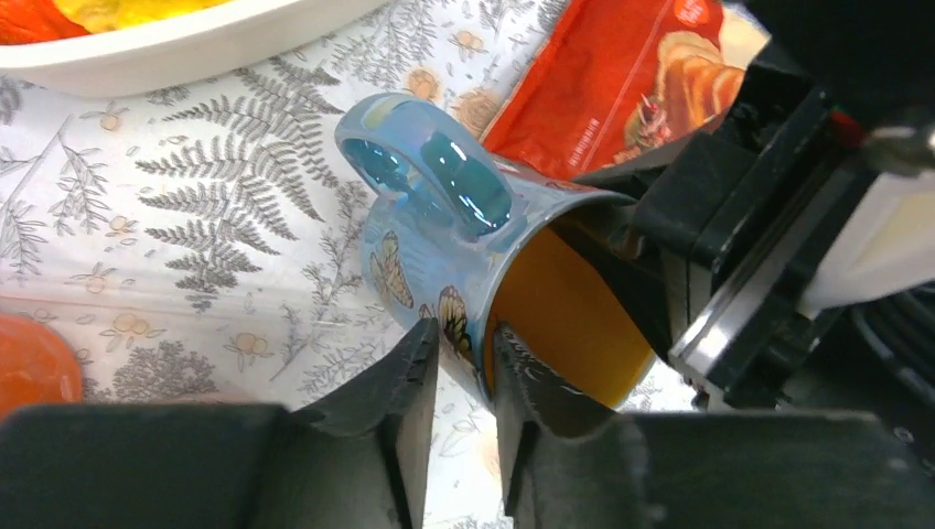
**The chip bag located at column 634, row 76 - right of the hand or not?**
yes

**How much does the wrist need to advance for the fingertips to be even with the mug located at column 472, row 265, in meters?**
0.010 m

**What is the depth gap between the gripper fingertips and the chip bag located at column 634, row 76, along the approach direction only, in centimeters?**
20.5 cm

